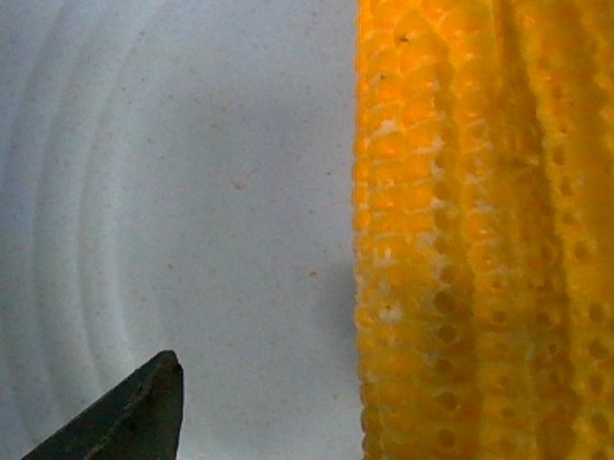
**To aim straight at the cob at (524, 263), how far up or down in the gripper's frame should the gripper travel in millimeters? Roughly is fine. Just the number. Use signs: + is down.**
-26

